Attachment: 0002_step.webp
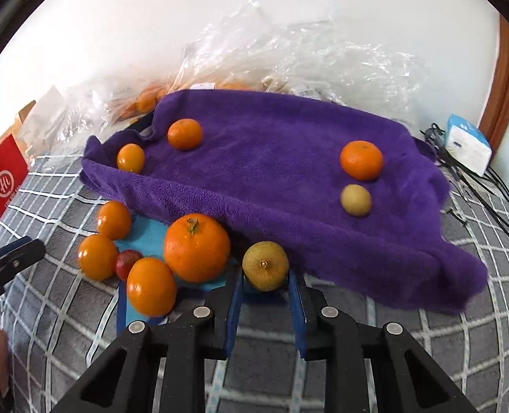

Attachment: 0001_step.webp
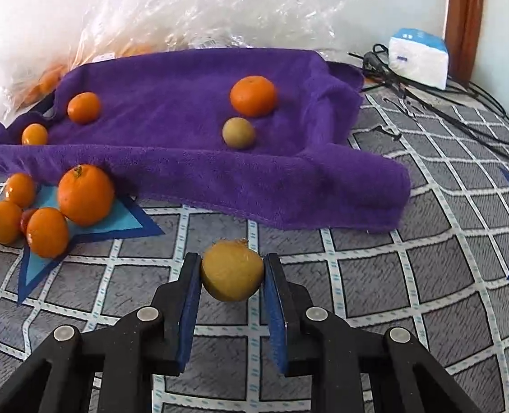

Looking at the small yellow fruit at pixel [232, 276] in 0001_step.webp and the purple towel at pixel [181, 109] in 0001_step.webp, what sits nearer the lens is the small yellow fruit.
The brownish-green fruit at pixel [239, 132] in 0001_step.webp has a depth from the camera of 19.7 cm.
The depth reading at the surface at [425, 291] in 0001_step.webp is 12.5 cm.
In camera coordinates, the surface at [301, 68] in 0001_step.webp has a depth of 27.3 cm.
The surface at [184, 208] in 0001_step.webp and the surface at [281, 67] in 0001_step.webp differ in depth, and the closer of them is the surface at [184, 208] in 0001_step.webp.
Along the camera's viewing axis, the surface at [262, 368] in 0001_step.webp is 11.0 cm out.
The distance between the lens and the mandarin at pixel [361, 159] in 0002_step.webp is 17.1 cm.
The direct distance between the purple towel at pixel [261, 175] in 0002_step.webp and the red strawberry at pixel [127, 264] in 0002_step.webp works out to 13.2 cm.
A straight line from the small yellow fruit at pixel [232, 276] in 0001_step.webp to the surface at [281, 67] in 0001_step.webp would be 25.7 cm long.
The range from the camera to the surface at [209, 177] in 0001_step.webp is 15.9 cm.
